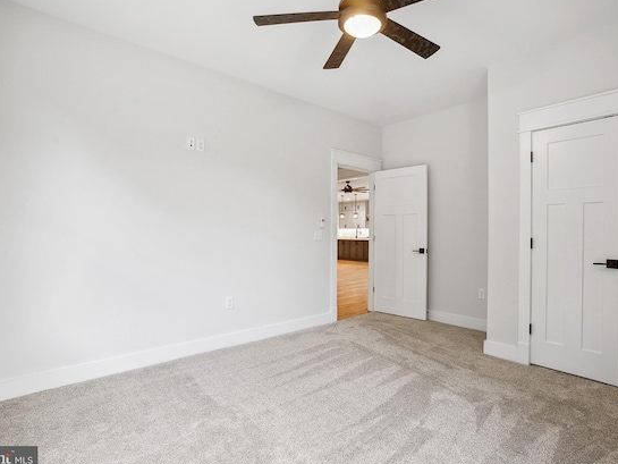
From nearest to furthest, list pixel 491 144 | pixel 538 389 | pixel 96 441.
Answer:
pixel 96 441 → pixel 538 389 → pixel 491 144

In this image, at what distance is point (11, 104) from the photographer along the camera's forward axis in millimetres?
2379

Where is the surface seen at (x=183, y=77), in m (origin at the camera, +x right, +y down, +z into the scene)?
(-1.20, -1.48, 3.12)

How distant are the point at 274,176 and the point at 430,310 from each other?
278cm

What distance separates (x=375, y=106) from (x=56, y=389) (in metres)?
4.29

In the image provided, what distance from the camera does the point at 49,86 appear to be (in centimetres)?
251

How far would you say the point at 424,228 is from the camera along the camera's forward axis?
170 inches

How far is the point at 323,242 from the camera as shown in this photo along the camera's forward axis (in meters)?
4.29

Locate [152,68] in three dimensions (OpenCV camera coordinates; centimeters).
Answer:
(-141, -148, 296)

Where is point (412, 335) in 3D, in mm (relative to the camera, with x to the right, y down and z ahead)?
(1209, 1200, 3695)

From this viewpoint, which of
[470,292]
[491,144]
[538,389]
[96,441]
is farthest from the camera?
[470,292]

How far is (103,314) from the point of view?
2.72 m

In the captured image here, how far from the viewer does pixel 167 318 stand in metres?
3.04

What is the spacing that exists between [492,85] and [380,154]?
2.04 meters

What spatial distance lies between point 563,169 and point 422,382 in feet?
7.22

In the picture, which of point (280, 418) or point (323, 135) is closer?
point (280, 418)

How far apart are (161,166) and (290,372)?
218cm

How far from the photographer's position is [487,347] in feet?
10.3

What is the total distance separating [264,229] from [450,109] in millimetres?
2924

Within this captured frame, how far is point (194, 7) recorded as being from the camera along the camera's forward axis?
2.40m

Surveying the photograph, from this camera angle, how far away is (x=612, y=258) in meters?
2.46

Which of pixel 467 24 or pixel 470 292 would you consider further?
pixel 470 292

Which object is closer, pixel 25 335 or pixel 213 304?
pixel 25 335
